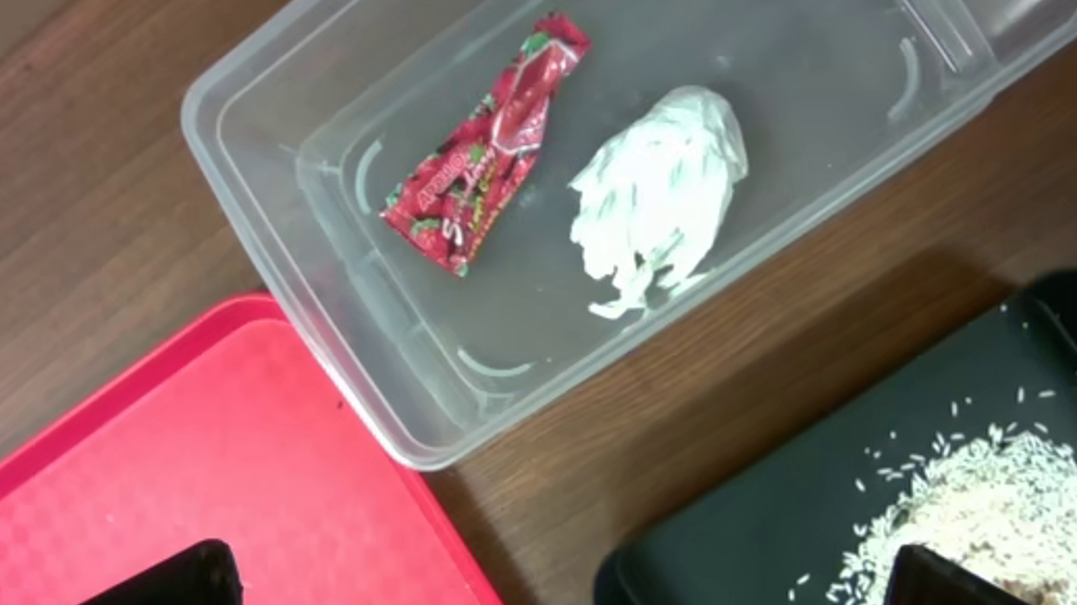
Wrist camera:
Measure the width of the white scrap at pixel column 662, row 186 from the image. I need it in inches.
Looks like 2.8 in.

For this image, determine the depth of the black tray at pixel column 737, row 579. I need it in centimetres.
It's about 33.9 cm away.

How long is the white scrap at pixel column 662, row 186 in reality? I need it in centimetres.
Around 10.3 cm long.

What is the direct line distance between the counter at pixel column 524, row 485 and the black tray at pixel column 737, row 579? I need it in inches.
roughly 4.6 in

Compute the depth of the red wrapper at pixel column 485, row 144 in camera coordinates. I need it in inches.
Roughly 13.3 in from the viewpoint.

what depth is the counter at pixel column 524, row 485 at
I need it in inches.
Maybe 14.0 in.

